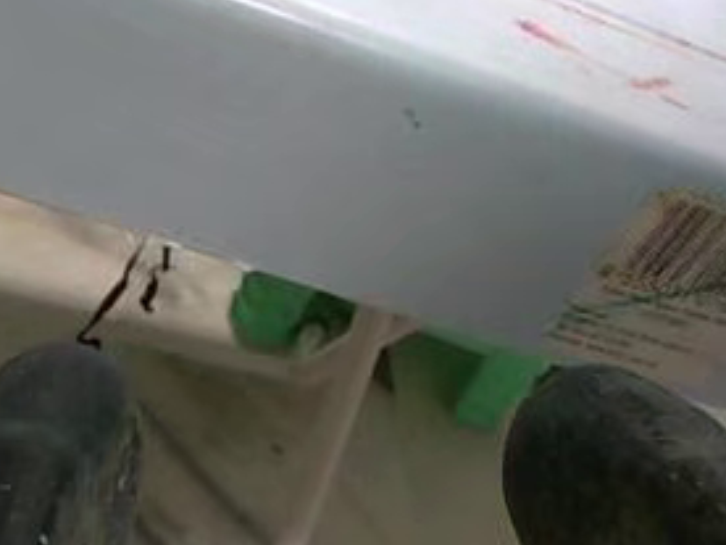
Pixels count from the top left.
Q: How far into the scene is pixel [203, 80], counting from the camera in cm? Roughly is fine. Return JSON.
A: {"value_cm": 14}
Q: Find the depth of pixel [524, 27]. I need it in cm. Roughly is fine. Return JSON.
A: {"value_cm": 16}
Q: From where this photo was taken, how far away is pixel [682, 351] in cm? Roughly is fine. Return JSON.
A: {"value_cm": 18}
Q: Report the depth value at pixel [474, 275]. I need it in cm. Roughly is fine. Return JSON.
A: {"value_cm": 16}
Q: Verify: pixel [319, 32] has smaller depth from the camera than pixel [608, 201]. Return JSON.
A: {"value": true}
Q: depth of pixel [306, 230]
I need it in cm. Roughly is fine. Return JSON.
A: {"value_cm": 15}
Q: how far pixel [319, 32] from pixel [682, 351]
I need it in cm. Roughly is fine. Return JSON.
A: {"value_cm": 8}
